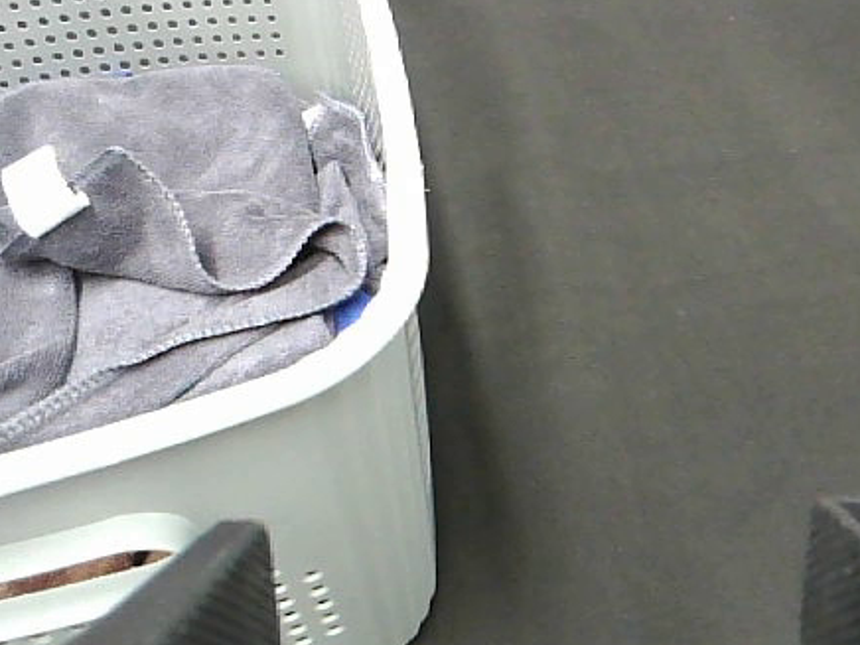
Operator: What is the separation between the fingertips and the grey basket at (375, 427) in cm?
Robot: 13.8 centimeters
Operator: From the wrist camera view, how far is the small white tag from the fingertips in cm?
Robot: 32.0 centimeters
